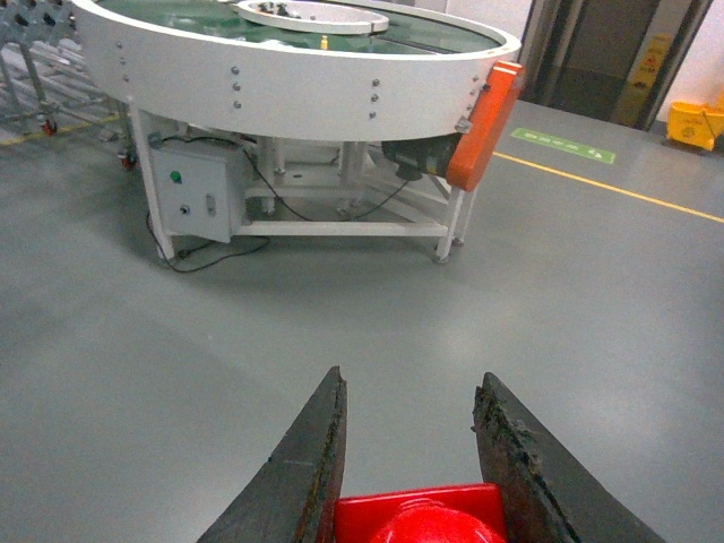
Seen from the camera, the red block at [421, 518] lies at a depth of 75 mm.
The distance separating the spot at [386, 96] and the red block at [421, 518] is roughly 1362 mm.
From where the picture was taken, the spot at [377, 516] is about 78 mm away.
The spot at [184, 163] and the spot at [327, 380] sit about 1550 mm from each other.
